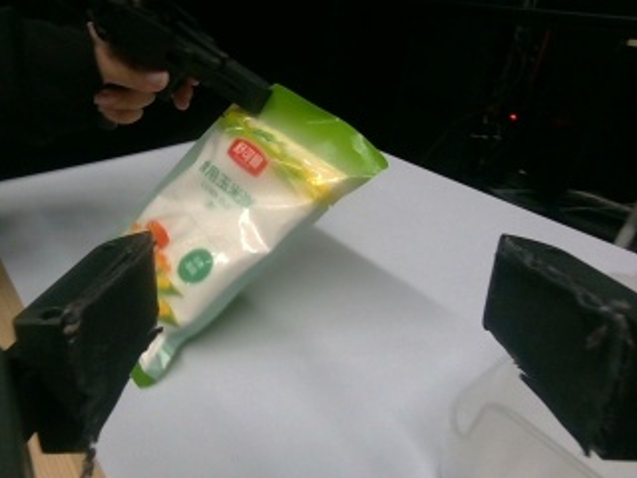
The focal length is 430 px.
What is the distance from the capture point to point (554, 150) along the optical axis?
6.776 ft

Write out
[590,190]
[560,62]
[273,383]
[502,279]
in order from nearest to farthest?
[502,279] → [273,383] → [560,62] → [590,190]

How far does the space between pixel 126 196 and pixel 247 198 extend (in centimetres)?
24.5

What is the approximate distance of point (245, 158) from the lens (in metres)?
0.308

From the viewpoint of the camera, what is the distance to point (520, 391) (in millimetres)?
258

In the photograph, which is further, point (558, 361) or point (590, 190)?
point (590, 190)

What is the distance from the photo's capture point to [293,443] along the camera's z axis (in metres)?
0.248

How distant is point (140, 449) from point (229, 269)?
11.7 centimetres

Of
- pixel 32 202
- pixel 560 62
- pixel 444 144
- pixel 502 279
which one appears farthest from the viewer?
pixel 560 62

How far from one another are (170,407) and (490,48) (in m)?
1.556

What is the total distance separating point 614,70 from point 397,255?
1.341 meters

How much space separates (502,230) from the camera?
0.484m

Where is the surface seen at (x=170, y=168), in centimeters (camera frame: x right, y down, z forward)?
(-19.4, -9.2, 54.8)

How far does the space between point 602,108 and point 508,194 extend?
0.644 metres

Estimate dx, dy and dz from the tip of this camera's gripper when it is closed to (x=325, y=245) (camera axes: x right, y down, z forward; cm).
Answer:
(0.8, 0.0, 31.5)

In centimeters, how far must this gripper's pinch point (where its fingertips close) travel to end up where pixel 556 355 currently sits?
5.6

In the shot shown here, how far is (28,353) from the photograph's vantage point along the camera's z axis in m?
0.059

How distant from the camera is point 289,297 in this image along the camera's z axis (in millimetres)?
356

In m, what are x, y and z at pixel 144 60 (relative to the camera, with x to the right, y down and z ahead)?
(-0.122, -0.125, 0.292)

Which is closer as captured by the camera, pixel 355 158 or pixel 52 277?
pixel 355 158

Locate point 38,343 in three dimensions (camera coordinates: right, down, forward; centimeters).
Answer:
(-4.1, 1.5, 5.9)

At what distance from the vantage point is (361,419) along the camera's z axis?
267 millimetres

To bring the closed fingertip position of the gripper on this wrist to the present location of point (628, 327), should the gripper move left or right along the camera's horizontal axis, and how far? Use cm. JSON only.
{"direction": "right", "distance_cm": 4.7}

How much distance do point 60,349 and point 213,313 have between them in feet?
0.781

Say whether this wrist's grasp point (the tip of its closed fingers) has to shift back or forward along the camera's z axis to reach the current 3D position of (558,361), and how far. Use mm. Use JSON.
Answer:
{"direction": "back", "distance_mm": 32}

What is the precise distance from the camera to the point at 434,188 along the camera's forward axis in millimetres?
562
